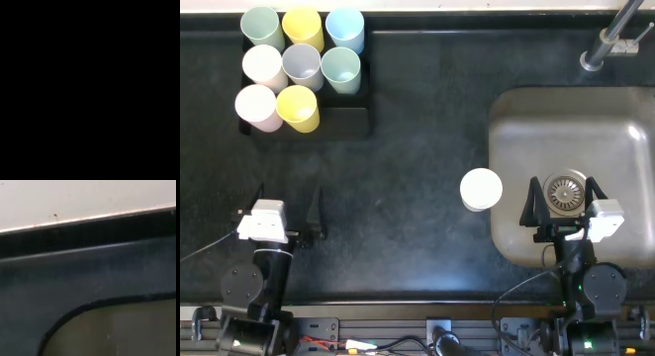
Range to the spot at x=47, y=234?
A. 0.31 meters
B. 0.51 meters
C. 1.34 meters
D. 0.83 meters
B
Which is farther from the spot the photo was taken from, the spot at x=109, y=343 or the spot at x=80, y=224?
A. the spot at x=80, y=224
B. the spot at x=109, y=343
A
Which is further off, the spot at x=91, y=313 or the spot at x=8, y=233?
A. the spot at x=91, y=313
B. the spot at x=8, y=233
B
How far into the scene is the spot at x=22, y=349, counting from the camera?
A. 0.34 meters
B. 1.01 meters
C. 0.49 meters
D. 0.70 meters
A
What is the depth value of the spot at x=109, y=306?
A. 0.39 meters
B. 0.78 meters
A
Between the spot at x=109, y=306 and the spot at x=47, y=234, how far is it?
A. 0.10 meters
B. 0.18 meters
B
